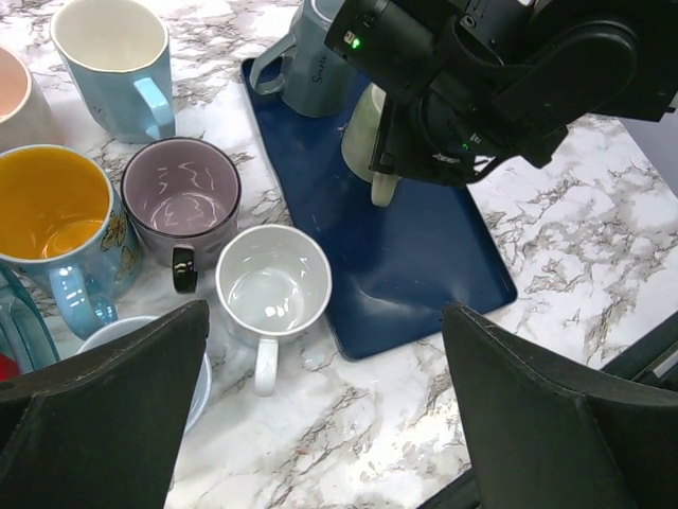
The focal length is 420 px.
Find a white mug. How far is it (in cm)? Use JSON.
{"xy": [273, 275], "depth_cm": 40.2}
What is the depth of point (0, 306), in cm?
26.3
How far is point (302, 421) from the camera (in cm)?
36.6
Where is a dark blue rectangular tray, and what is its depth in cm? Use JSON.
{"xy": [410, 257], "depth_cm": 44.9}
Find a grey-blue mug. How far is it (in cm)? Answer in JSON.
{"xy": [314, 82], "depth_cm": 43.3}
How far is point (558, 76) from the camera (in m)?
0.178
